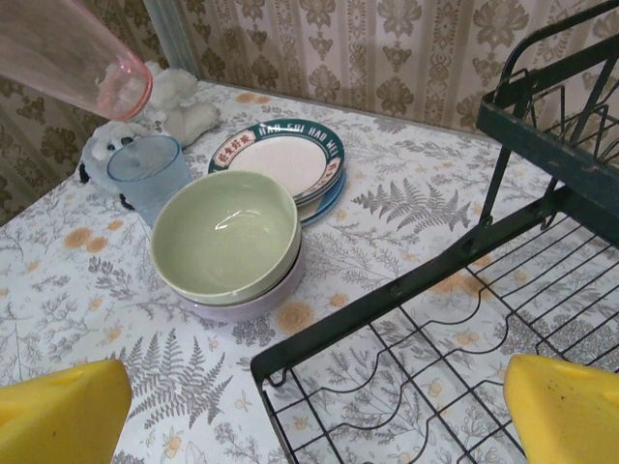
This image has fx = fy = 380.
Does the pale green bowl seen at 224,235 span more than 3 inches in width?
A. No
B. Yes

B.

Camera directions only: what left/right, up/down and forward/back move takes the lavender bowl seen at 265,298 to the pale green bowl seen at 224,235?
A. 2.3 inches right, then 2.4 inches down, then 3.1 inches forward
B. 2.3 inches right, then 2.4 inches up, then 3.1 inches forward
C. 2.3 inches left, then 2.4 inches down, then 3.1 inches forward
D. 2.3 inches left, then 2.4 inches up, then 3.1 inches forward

D.

